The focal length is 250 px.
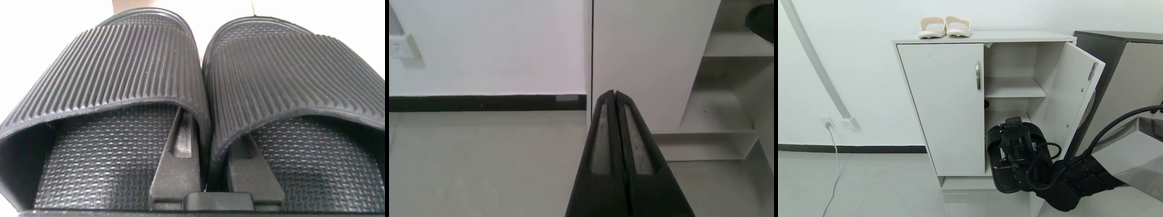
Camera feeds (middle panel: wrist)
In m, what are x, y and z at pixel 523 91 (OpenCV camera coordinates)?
(-0.184, -0.056, 0.786)

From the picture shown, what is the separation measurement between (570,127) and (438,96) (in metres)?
0.425

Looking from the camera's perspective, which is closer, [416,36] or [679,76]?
[679,76]

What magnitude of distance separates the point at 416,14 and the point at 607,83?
53.7cm

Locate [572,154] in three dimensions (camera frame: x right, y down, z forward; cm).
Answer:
(-2.6, 13.4, 70.6)

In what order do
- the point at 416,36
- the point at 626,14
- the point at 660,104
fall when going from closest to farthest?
the point at 626,14 → the point at 660,104 → the point at 416,36

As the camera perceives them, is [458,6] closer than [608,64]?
No

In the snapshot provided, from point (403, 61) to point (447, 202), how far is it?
429 millimetres

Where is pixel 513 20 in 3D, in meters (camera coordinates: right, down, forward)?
(-0.180, -0.236, 0.656)

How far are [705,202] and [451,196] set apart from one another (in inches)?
25.29

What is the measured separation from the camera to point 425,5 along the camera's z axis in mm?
634

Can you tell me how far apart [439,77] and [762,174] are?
99.5 centimetres

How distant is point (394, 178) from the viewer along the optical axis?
65.7cm

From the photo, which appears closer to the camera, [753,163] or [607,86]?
[607,86]

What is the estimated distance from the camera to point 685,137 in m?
0.723

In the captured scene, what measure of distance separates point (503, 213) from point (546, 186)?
0.117 meters

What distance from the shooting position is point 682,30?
0.436 m

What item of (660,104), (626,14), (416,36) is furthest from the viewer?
(416,36)

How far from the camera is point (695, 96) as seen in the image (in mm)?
700

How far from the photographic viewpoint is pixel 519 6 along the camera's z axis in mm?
636

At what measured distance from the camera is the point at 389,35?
667mm

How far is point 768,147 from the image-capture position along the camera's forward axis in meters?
0.566

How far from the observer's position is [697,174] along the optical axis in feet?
2.179
